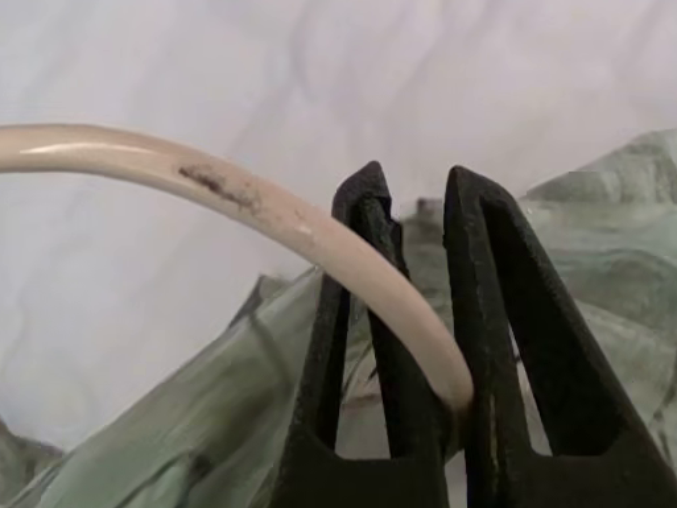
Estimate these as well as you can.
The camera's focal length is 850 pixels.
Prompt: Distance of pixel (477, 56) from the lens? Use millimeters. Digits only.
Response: 329

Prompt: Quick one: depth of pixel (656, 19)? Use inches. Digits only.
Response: 11.5

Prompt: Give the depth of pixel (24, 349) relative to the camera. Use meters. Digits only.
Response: 0.461

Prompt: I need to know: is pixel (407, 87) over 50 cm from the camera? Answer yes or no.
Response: No.

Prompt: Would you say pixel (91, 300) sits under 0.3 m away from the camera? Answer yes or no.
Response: No.

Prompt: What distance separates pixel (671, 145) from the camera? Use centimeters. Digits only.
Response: 27.8

